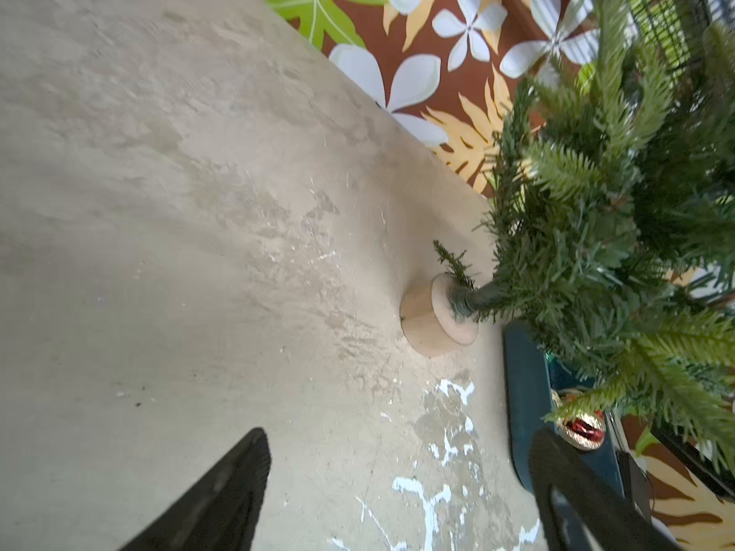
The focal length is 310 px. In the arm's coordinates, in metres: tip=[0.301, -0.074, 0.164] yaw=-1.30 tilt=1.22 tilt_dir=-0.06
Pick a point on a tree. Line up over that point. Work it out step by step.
Tree: at (667, 175)
Going straight down, the gripper lands at: (234, 478)
Offset right in the picture ≈ 0.117 m
Offset up in the picture ≈ 0.130 m
Picture right, in the arm's axes = (cos(yaw), sin(yaw)) = (cos(-1.30), sin(-1.30)) = (0.267, -0.964)
Picture up, in the arm's axes = (-sin(yaw), cos(yaw)) = (0.964, 0.267)
Move = offset right × picture right + offset up × picture up = 0.117 × (0.267, -0.964) + 0.130 × (0.964, 0.267) = (0.157, -0.078) m
Target = tip + move = (0.301, -0.074) + (0.157, -0.078) = (0.458, -0.152) m
Length of the move = √(0.157² + (-0.078)²) = 0.175 m
Already lined up (within 0.02 m)? 0.175 ≥ 0.02, so no
